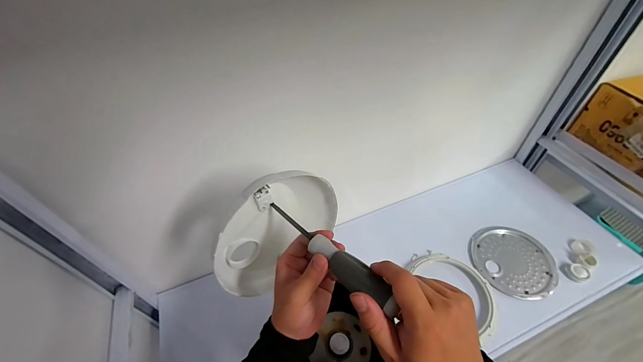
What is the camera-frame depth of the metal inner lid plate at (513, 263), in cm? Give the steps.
Opposite edges: (473, 234), (552, 291)
True size parallel to the image plane: about 23.7 cm
Size in the image = sqrt((552 - 473)^2 + (291 - 234)^2) = 97 px
Focal length: about 280 px
Depth = focal length * true size / size in the image = 280 * 23.7 / 97 = 68.4 cm
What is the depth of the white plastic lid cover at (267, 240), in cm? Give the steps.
Opposite edges: (325, 179), (220, 285)
True size parallel to the image plane: about 21.8 cm
Size in the image = sqrt((325 - 220)^2 + (285 - 179)^2) = 149 px
Depth = focal length * true size / size in the image = 280 * 21.8 / 149 = 41.0 cm
